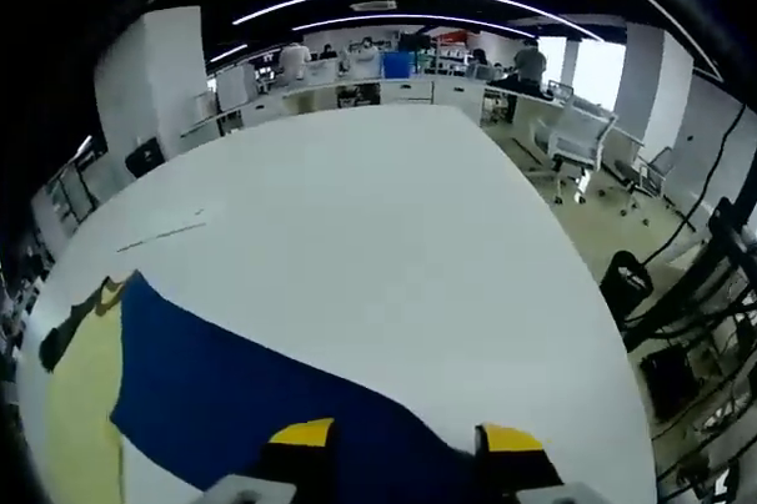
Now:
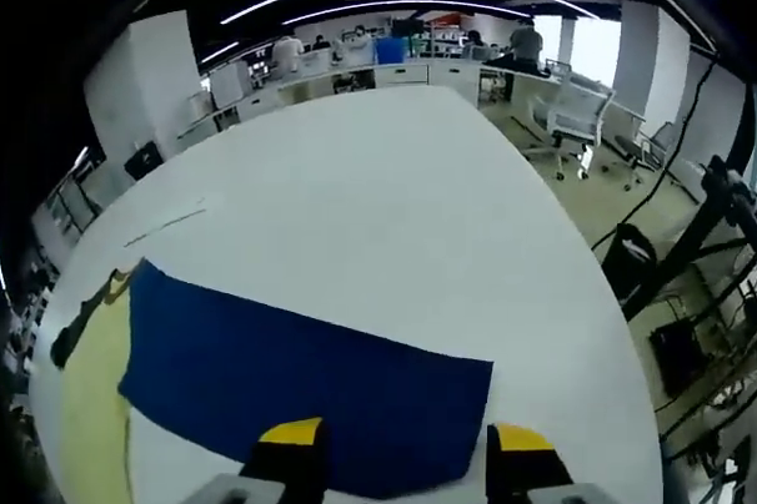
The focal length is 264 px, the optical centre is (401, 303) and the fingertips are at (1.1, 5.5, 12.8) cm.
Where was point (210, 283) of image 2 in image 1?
[206, 310]
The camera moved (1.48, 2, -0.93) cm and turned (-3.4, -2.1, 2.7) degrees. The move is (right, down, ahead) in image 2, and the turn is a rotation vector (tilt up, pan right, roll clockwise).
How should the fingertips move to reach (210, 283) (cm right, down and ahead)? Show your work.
Match in image 1: (206, 310)
Lens distortion: too large to triangulate
Estimated depth ~ 20.3 cm
Right of the camera ~ -18.3 cm
Down from the camera ~ -1.9 cm
From the fingertips = (right, down, depth) - fingertips = (-18.3, -1.9, 20.3) - (1.1, 5.5, 12.8) = (-19.4, -7.4, 7.5) cm
Between the fingers? no
